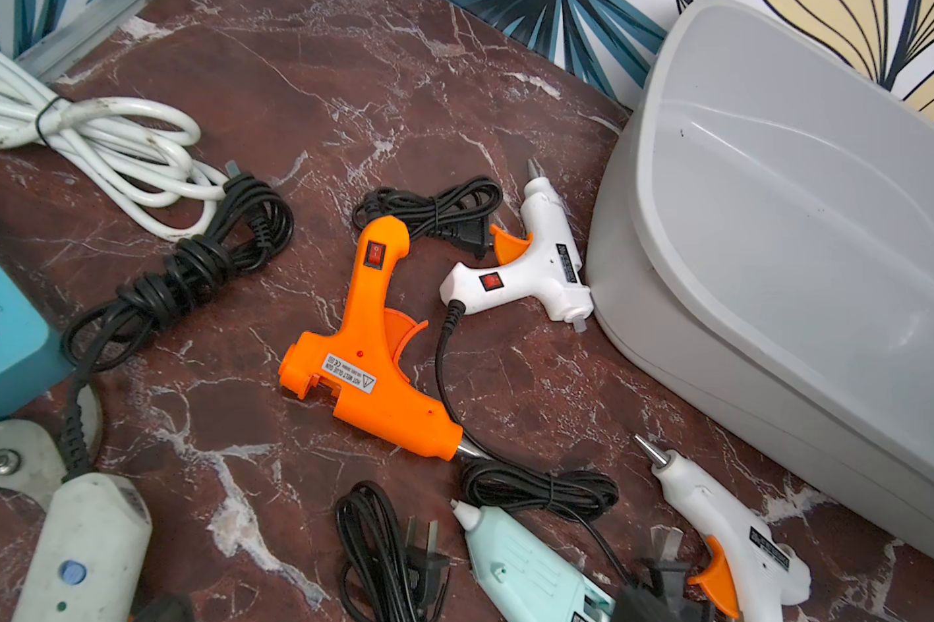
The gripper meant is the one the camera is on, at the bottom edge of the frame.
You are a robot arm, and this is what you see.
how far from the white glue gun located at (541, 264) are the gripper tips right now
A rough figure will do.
24 cm away.
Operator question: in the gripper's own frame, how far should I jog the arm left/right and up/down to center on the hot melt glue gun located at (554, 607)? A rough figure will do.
You'd move 7 cm right and 11 cm down.
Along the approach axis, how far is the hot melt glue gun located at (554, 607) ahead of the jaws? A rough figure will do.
That'd be 8 cm.
